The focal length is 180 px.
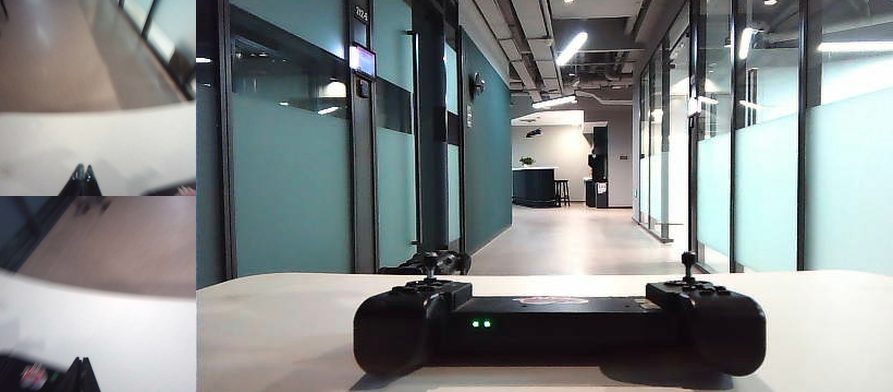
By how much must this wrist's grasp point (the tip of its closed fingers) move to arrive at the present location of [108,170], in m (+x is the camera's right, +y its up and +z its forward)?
(0.027, -0.101, 0.260)

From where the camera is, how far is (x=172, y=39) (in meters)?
1.970

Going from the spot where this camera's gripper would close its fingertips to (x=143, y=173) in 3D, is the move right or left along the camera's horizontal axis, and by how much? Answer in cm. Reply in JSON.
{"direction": "right", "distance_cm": 9.7}

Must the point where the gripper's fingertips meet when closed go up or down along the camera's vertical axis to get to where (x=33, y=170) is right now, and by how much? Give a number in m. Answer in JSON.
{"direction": "down", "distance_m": 0.089}

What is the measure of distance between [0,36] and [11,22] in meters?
0.329

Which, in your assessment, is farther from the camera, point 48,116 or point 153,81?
point 153,81

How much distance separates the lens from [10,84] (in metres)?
1.459

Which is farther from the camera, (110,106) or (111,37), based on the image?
(111,37)

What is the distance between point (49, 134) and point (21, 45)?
1.701 metres

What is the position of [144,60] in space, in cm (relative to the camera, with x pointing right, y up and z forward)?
(53.6, 42.8, 211.4)

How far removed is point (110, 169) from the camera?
359mm

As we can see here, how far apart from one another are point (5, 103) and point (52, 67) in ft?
1.793

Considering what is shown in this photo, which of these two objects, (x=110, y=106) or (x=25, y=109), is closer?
(x=25, y=109)

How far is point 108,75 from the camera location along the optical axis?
178.6 centimetres

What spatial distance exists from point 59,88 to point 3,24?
45.38 inches

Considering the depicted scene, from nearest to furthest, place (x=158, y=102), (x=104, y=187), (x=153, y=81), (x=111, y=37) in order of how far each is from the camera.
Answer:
(x=104, y=187) < (x=158, y=102) < (x=153, y=81) < (x=111, y=37)

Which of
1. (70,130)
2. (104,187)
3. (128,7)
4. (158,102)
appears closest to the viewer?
(104,187)

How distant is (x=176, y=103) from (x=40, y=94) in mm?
1185

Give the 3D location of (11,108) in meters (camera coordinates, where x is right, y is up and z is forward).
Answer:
(-0.594, -0.075, 1.299)

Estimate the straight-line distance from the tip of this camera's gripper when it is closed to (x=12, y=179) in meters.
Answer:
0.273

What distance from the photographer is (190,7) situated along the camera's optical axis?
170.3 centimetres

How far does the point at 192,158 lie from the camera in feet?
1.361

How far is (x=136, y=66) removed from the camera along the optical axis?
1994mm

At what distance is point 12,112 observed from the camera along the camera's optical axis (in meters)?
1.278

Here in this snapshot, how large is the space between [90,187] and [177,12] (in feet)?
7.106

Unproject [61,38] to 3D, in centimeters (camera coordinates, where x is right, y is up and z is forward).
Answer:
(-40.2, 65.8, 208.6)

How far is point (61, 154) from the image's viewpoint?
358 mm
